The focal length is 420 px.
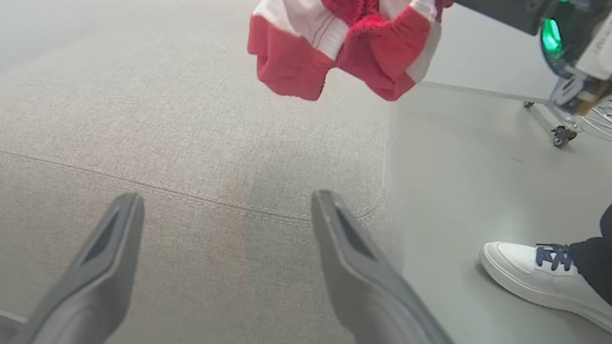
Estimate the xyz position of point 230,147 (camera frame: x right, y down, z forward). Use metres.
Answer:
(-0.069, -0.022, 0.380)

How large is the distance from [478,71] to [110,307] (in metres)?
1.400

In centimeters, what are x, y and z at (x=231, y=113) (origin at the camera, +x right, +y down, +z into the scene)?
(-7.7, -6.0, 42.4)

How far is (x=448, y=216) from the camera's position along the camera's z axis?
0.932 m

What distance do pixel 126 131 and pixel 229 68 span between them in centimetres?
17.8

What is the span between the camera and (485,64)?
131.1 cm

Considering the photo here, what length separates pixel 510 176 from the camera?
3.628ft

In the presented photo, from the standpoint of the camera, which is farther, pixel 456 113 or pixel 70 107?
pixel 456 113

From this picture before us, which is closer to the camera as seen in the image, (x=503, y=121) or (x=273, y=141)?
(x=273, y=141)

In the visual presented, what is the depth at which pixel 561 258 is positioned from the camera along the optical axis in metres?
0.749

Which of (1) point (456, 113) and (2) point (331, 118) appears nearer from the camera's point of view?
(2) point (331, 118)

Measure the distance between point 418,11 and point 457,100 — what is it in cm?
137.0

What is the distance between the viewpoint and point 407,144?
1.154 meters

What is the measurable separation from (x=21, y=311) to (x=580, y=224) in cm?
104.1

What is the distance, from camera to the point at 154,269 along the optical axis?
36.2 cm

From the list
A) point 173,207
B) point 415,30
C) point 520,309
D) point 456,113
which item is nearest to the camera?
point 415,30

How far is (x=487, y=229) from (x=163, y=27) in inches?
28.73

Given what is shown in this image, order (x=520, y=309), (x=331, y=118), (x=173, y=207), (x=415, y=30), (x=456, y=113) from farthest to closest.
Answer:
(x=456, y=113) → (x=520, y=309) → (x=331, y=118) → (x=173, y=207) → (x=415, y=30)

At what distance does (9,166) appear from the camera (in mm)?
358

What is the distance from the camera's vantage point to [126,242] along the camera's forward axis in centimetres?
8.1

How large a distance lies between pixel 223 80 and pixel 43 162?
8.53 inches

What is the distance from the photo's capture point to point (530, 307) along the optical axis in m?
0.757

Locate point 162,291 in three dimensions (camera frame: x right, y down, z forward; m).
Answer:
(-0.129, 0.109, 0.371)
